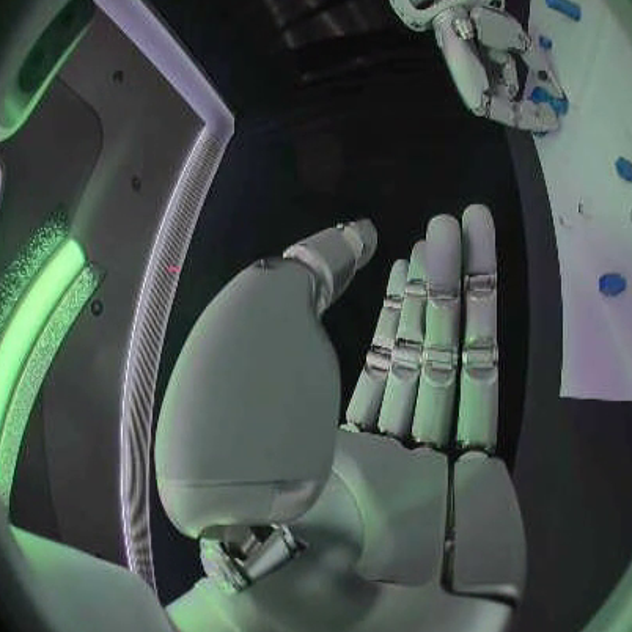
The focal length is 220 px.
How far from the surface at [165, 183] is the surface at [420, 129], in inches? 55.1 inches
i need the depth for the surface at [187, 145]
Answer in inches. 43.3 inches
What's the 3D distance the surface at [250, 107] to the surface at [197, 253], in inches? 42.3 inches
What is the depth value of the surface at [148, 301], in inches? 38.8 inches
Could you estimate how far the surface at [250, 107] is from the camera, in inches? 52.6 inches
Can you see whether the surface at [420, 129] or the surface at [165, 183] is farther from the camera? The surface at [165, 183]
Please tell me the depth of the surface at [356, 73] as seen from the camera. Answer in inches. 37.2 inches
